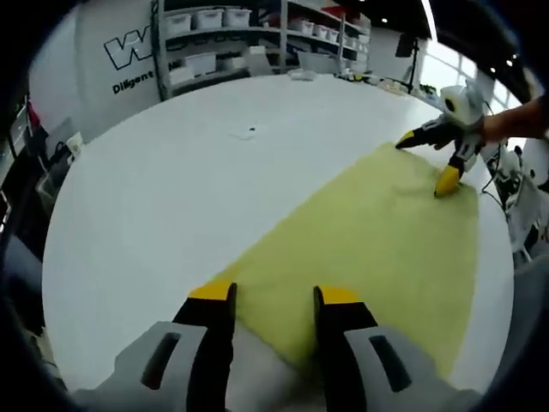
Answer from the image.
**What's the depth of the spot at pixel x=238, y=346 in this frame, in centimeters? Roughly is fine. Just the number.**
10

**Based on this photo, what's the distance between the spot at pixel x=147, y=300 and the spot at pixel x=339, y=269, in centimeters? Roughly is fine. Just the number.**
16

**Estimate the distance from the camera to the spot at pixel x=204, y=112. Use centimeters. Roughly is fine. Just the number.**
39

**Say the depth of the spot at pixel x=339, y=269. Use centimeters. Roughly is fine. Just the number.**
13

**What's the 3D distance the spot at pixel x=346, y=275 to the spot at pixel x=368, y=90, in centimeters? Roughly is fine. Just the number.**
102

